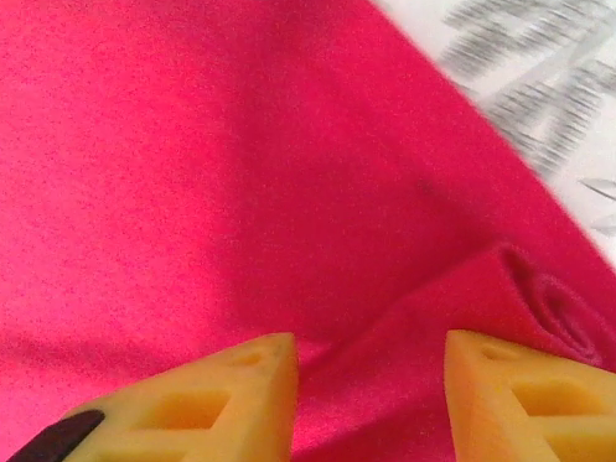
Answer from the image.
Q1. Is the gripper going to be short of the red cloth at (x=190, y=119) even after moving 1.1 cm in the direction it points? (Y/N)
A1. Y

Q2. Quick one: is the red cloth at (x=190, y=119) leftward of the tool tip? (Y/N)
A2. Y

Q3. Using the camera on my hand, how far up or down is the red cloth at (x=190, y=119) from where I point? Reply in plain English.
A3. Just 3.9 cm up.

